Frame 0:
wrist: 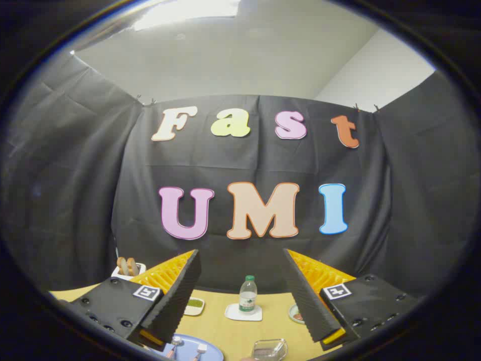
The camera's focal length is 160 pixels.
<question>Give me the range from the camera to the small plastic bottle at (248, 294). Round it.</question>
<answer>Around 42 cm.</answer>
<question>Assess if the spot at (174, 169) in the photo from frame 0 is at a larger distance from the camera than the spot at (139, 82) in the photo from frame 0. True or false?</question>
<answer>False.</answer>
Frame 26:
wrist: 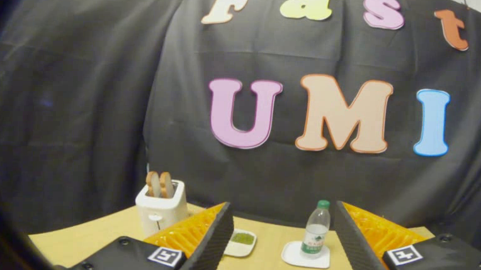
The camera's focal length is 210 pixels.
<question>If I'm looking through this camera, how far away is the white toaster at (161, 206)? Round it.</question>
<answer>Around 49 cm.</answer>
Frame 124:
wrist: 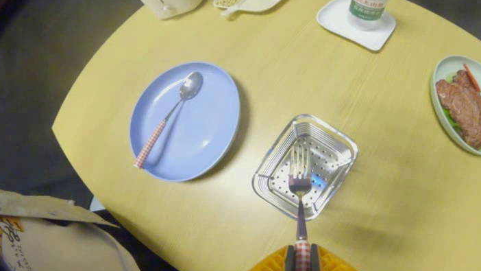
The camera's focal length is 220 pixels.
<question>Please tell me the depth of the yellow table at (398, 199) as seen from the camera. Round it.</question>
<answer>Around 24 cm.</answer>
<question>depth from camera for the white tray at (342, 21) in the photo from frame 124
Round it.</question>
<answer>Around 35 cm.</answer>
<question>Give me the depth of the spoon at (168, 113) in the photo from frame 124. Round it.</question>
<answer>Around 38 cm.</answer>
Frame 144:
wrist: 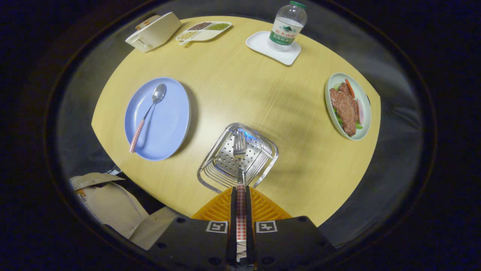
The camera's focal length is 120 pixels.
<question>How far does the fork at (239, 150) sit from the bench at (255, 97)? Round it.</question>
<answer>Around 13 cm.</answer>
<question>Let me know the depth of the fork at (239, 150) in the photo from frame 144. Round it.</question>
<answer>Around 21 cm.</answer>
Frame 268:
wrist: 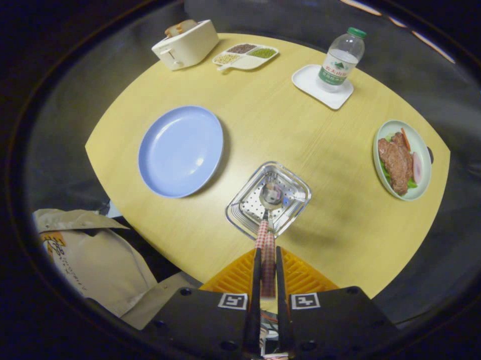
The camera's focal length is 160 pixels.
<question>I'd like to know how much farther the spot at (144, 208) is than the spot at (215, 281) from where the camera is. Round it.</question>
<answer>Around 27 cm.</answer>
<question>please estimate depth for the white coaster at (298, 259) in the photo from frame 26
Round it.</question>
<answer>Around 47 cm.</answer>
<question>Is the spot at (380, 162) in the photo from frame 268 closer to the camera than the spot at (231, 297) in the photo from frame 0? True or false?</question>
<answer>True.</answer>
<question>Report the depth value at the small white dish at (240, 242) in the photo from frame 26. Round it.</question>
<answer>Around 55 cm.</answer>
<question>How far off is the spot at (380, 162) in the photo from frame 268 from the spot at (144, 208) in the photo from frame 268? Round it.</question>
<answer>Around 55 cm.</answer>
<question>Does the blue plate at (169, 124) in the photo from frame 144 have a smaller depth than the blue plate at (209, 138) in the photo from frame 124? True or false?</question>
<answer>True.</answer>
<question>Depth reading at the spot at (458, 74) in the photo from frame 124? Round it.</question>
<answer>Around 23 cm.</answer>
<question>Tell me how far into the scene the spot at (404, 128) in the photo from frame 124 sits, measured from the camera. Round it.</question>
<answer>Around 27 cm.</answer>
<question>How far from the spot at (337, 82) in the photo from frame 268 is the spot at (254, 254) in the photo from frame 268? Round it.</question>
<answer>Around 38 cm.</answer>
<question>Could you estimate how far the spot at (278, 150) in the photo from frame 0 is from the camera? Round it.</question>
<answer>Around 87 cm.</answer>
